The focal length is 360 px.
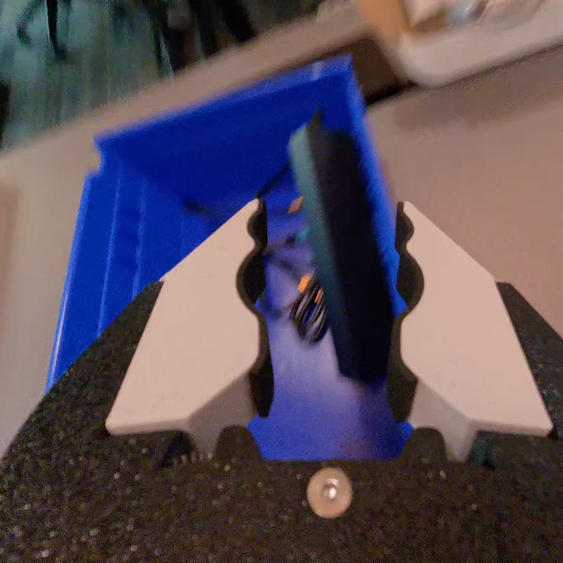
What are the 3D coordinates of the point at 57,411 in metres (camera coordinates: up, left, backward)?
(-0.022, 0.038, -0.073)

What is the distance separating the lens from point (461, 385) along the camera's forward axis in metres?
0.067

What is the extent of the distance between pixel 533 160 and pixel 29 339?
19.43 inches

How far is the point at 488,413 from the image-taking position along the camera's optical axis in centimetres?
6.2

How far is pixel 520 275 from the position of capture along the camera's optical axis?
0.816 feet

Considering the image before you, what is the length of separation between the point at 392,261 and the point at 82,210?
22.1 cm

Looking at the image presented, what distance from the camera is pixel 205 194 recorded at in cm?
36.6

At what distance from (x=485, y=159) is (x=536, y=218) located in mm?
68

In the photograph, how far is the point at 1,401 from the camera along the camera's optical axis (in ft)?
1.273

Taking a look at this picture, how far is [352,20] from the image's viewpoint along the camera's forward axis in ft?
1.293

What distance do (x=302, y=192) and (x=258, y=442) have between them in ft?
0.606

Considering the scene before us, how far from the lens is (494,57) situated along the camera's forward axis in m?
0.307

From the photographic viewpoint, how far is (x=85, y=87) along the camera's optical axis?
1.842 m

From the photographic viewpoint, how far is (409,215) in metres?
0.115

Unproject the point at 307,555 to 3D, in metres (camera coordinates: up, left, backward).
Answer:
(-0.033, -0.004, -0.048)

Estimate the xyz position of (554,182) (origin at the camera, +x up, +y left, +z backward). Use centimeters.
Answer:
(8.1, -22.1, -25.7)
